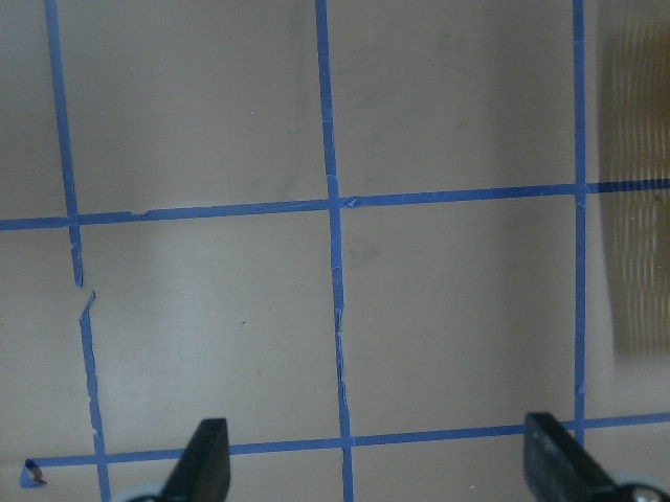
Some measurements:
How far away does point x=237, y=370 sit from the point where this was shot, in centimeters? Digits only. 47.7
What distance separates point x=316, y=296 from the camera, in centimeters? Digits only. 47.1
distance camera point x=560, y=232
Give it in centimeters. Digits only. 47.0
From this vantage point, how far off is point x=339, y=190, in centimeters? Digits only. 46.0
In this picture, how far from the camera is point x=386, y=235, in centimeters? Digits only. 46.6
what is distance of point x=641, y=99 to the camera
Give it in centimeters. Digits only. 45.7
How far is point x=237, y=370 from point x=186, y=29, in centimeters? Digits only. 32.2
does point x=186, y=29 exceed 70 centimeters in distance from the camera no
